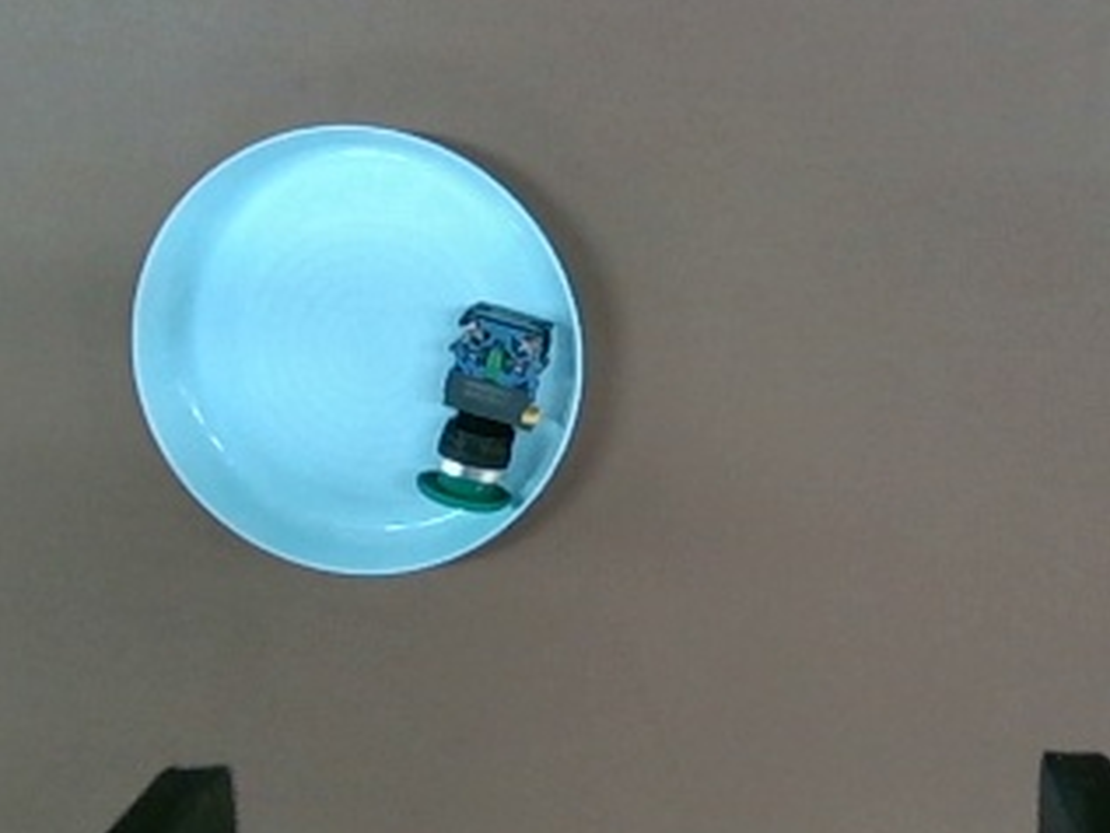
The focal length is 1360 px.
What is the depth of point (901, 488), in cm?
55.4
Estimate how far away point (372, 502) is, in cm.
56.9
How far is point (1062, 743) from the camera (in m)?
0.565
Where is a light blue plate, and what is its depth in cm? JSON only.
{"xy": [313, 274], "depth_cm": 55.7}
